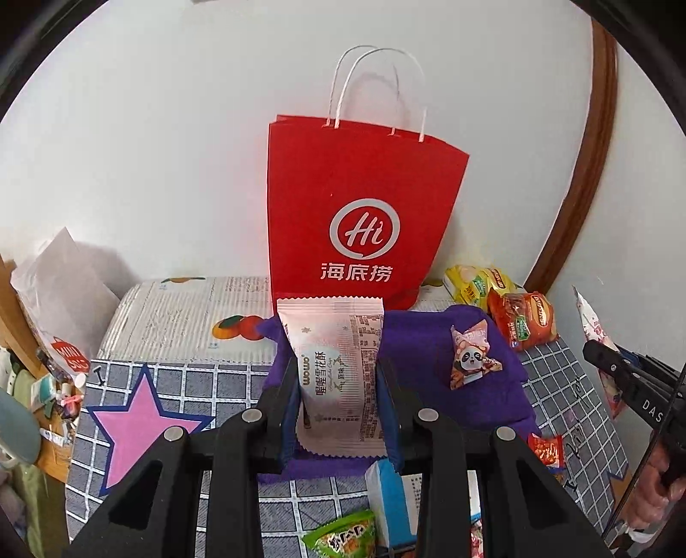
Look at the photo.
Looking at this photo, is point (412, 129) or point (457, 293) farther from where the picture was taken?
point (457, 293)
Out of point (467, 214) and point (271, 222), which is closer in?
point (271, 222)
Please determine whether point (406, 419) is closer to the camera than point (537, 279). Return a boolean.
true
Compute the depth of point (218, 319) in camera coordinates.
36.9 centimeters
